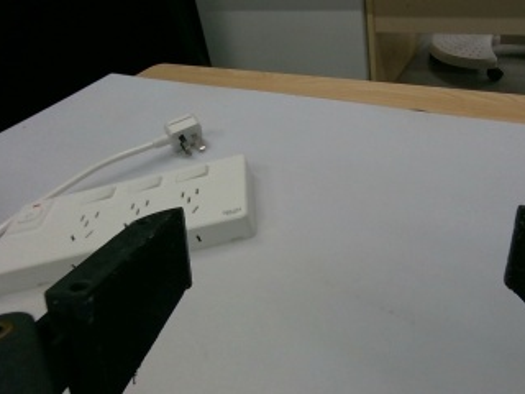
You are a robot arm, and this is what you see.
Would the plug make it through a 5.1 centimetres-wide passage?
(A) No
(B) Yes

(B)

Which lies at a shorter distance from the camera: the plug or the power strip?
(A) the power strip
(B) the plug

(A)

